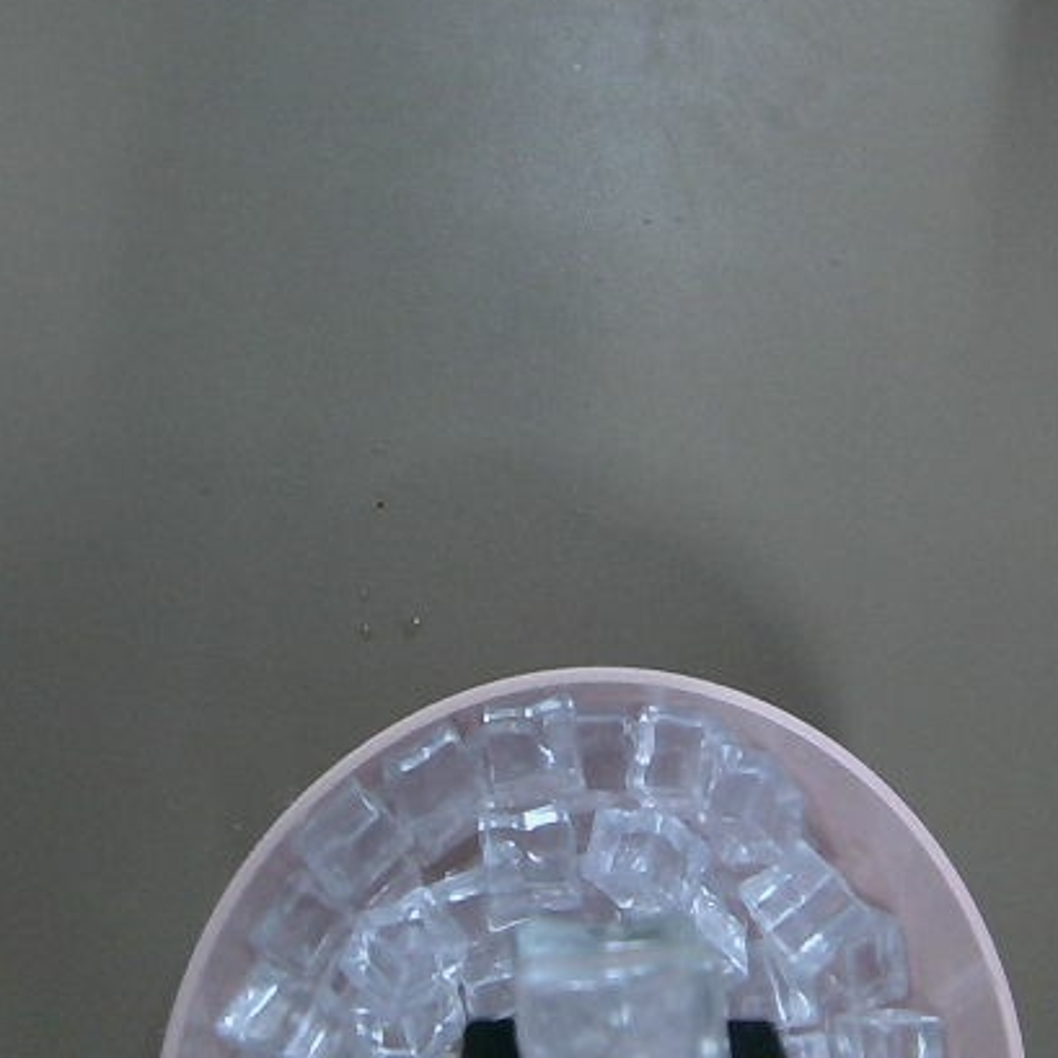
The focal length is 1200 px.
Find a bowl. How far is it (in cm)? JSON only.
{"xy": [257, 929], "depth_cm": 28.4}
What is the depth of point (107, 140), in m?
0.388
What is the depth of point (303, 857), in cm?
28.7
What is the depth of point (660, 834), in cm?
31.1
